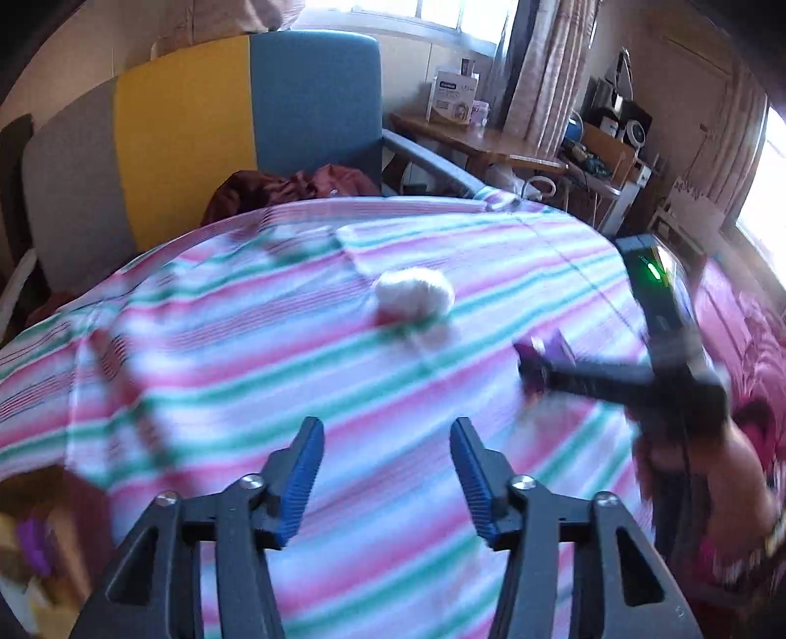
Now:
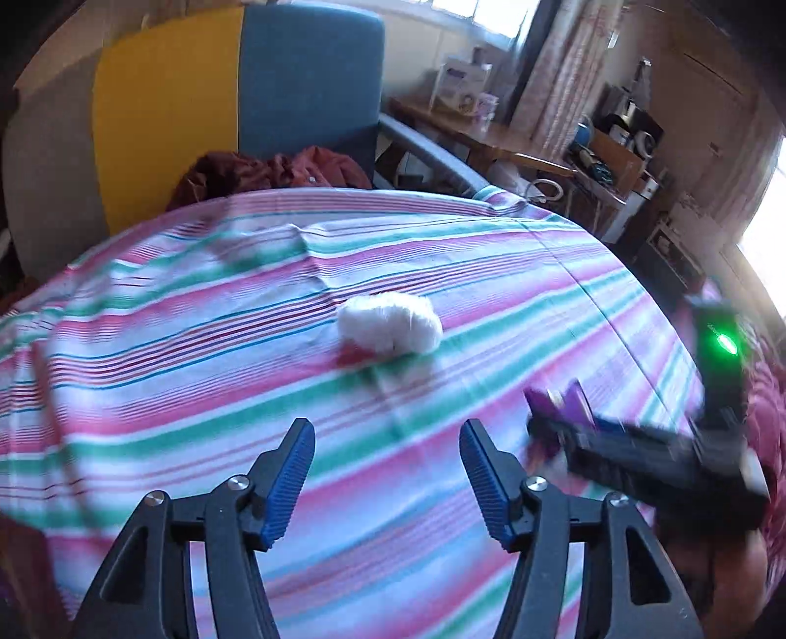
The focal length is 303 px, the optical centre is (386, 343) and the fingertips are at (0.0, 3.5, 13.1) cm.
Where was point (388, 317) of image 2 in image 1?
[412, 288]
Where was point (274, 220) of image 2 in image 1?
[309, 225]
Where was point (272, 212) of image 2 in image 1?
[307, 218]
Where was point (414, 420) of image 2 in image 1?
[438, 361]
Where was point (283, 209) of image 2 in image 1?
[316, 216]
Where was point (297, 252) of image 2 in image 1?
[334, 248]
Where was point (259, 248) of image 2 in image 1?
[303, 246]
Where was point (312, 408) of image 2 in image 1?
[360, 356]
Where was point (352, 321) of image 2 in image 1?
[385, 291]
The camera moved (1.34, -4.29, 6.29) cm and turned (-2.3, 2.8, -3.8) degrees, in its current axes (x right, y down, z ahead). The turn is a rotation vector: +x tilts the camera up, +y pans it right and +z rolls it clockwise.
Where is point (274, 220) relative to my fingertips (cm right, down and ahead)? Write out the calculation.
Same point in image 1: (309, 225)
Lens distortion: too large to triangulate
Estimated depth ≈ 26.9 cm
Right of the camera ≈ -11.1 cm
Down from the camera ≈ -12.2 cm
From the fingertips = (right, down, depth) − fingertips = (-11.1, -12.2, 26.9) − (0.0, 3.5, 13.1) = (-11.1, -15.7, 13.8) cm
Between the fingers? no
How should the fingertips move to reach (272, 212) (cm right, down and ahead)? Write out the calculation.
Same point in image 1: (307, 218)
Lens distortion: too large to triangulate
Estimated depth ≈ 27.5 cm
Right of the camera ≈ -11.7 cm
Down from the camera ≈ -13.5 cm
From the fingertips = (right, down, depth) − fingertips = (-11.7, -13.5, 27.5) − (0.0, 3.5, 13.1) = (-11.7, -17.0, 14.4) cm
Between the fingers? no
